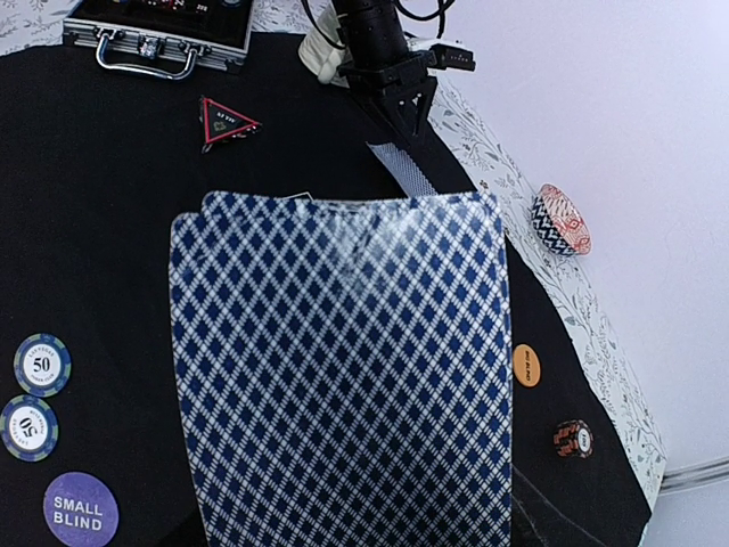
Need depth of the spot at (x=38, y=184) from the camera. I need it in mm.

211 millimeters.

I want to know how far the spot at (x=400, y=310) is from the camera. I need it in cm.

6.7 centimeters.

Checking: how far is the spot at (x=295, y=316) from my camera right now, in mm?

63 millimeters.

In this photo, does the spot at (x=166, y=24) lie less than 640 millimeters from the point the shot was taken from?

Yes.

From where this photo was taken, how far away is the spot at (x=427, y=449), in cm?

6.5 centimeters.

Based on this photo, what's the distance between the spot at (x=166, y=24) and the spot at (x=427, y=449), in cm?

46.1 centimeters.

